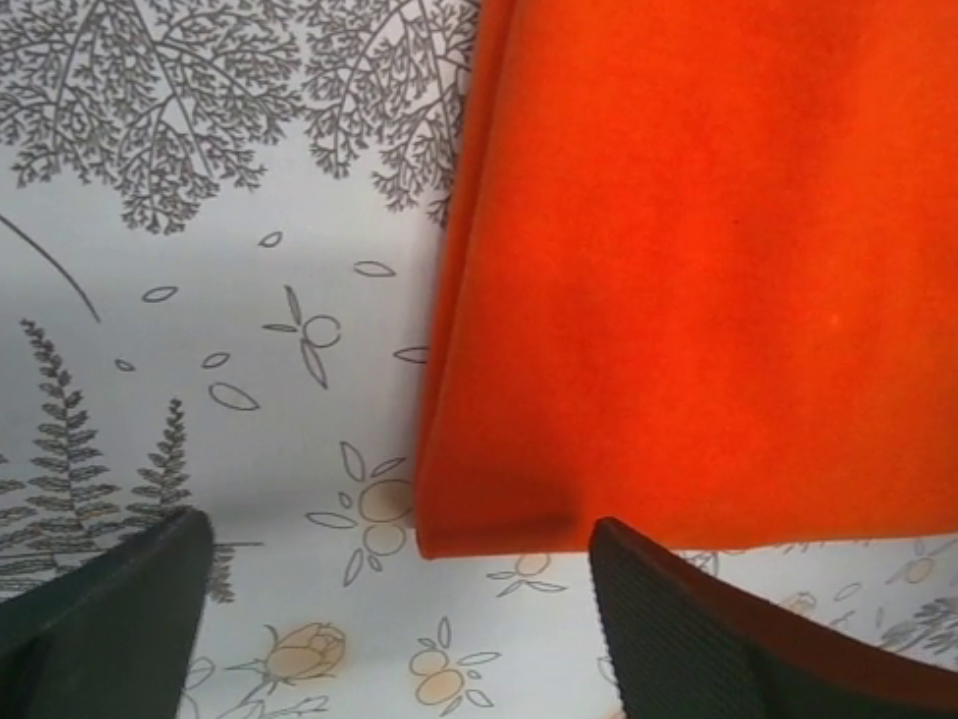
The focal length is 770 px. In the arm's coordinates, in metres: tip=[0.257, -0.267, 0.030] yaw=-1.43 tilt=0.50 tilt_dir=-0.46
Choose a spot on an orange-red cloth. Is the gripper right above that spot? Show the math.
Orange-red cloth: at (741, 313)
Where the gripper would land: (372, 491)
Offset right in the image ≈ 0.067 m
Offset up in the image ≈ 0.039 m
Image right, in the arm's axes = (cos(yaw), sin(yaw)) = (cos(-1.43), sin(-1.43)) = (0.140, -0.990)
Image up, in the arm's axes = (-sin(yaw), cos(yaw)) = (0.990, 0.140)
Move = offset right * image right + offset up * image up = 0.067 * (0.140, -0.990) + 0.039 * (0.990, 0.140) = (0.048, -0.061) m
New position = tip + move = (0.257, -0.267) + (0.048, -0.061) = (0.305, -0.328) m
Length of the move = sqrt(0.048^2 + (-0.061)^2) = 0.078 m
Lined up (within 0.02 m)? 0.078 >= 0.02, so no
